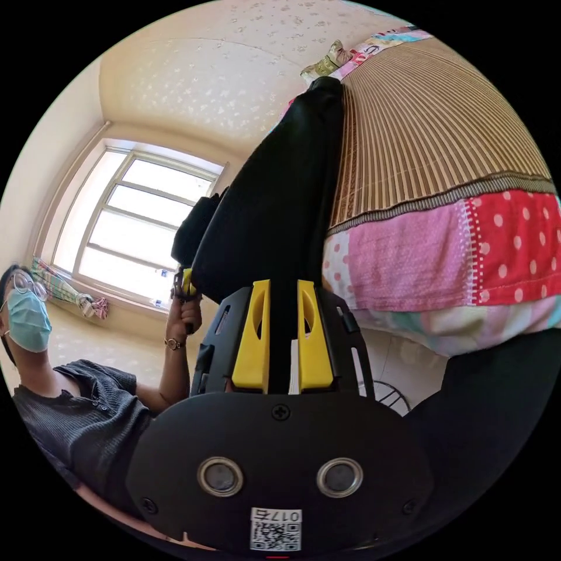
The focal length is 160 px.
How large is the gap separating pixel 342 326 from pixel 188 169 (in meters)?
2.208

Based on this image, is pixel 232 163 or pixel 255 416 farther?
pixel 232 163

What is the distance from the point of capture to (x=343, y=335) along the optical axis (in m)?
0.076

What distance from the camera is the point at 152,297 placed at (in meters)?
1.296

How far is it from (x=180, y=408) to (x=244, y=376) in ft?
0.093

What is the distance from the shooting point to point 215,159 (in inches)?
54.46

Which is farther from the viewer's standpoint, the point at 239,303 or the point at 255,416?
the point at 239,303

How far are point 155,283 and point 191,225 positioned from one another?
1.240 m

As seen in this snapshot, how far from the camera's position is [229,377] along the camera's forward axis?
0.197 ft

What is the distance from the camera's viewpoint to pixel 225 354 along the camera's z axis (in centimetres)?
6.8

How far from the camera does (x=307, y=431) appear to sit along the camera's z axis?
0.038 metres

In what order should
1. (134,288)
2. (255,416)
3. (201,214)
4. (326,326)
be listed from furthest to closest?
(134,288) > (201,214) > (326,326) > (255,416)

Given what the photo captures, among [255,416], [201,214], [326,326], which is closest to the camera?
[255,416]

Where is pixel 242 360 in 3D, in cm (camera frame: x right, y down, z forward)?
(-1.7, 3.2, 6.6)

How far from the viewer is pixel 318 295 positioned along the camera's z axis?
0.102 metres

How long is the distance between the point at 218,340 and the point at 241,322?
0.015 meters

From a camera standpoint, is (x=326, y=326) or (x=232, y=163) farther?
(x=232, y=163)

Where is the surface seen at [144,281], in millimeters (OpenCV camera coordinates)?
(-1323, -52, 1273)

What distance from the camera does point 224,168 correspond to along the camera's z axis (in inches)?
56.29

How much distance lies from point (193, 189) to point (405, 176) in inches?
80.07

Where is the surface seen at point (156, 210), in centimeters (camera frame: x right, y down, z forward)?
(-129.5, -80.4, 131.8)

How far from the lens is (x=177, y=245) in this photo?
1.588ft
